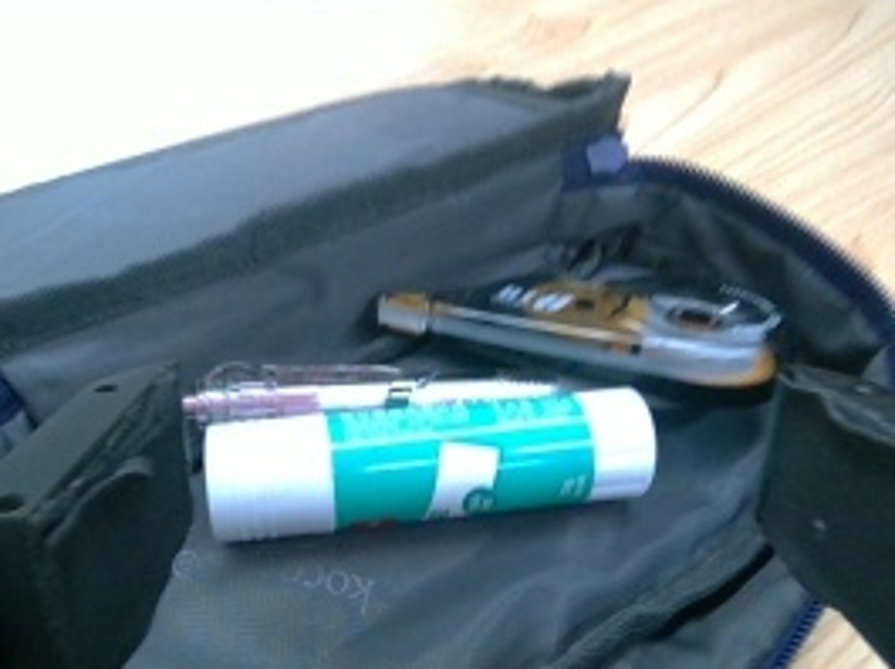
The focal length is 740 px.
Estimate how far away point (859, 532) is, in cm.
7.8
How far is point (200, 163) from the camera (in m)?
0.216
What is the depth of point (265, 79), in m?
0.292
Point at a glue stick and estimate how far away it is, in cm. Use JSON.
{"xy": [329, 471], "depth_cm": 15.2}
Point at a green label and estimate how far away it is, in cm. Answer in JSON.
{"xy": [444, 461], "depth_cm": 15.6}
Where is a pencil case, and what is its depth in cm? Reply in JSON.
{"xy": [542, 653], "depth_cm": 14.5}
